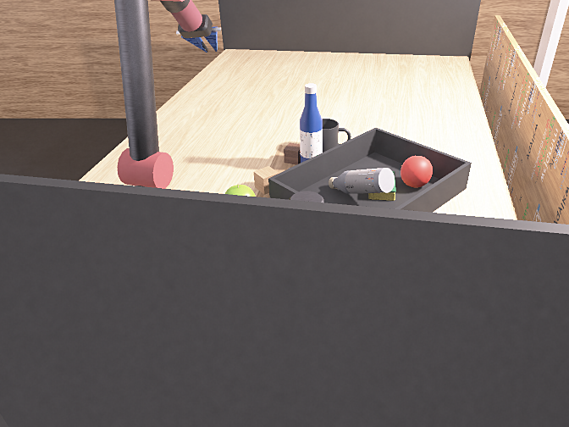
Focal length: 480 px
the bottle at <311, 125> z distance from camera: 48.5 in
the block at <292, 153> depth from viewpoint: 52.3 in
real distance the point at <226, 155> to the block at <292, 153>: 8.3 in
the bottle at <311, 125> to the point at <301, 132> straight line: 1.4 in
Distance (the point at <478, 354>, the point at <241, 189>): 24.6 in
closest between the point at <226, 155> and the point at <165, 163>: The point at <165, 163>
Distance (the point at <165, 163>, the point at <393, 207>): 21.4 in
the point at <301, 132> camera range: 49.5 in
